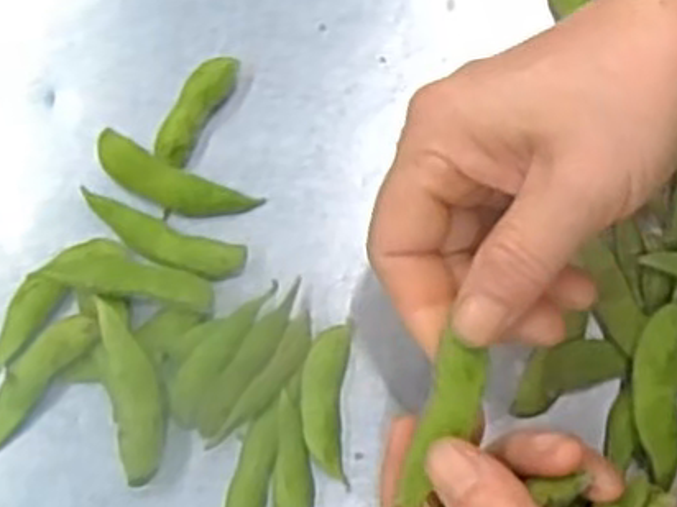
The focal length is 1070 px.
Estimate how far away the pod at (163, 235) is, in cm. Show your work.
Opposite edges: (86, 201), (247, 259)
True size: about 6.0 cm
Size in pixels = sqrt((247 - 86)^2 + (259 - 201)^2) = 171 px
Distance = focal length * true size / size in pixels = 1070 * 6.0 / 171 = 37.5 cm
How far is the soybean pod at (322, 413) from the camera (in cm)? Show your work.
Opposite edges: (340, 324), (334, 479)
True size: about 5.3 cm
Size in pixels = sqrt((340 - 334)^2 + (479 - 324)^2) = 155 px
Distance = focal length * true size / size in pixels = 1070 * 5.3 / 155 = 36.6 cm
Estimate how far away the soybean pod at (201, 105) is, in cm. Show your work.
Opposite edges: (229, 56), (164, 160)
True size: about 4.5 cm
Size in pixels = sqrt((229 - 164)^2 + (160 - 56)^2) = 123 px
Distance = focal length * true size / size in pixels = 1070 * 4.5 / 123 = 39.1 cm
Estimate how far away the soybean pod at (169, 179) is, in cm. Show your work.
Opposite edges: (99, 133), (258, 207)
True size: about 6.2 cm
Size in pixels = sqrt((258 - 99)^2 + (207 - 133)^2) = 175 px
Distance = focal length * true size / size in pixels = 1070 * 6.2 / 175 = 37.9 cm
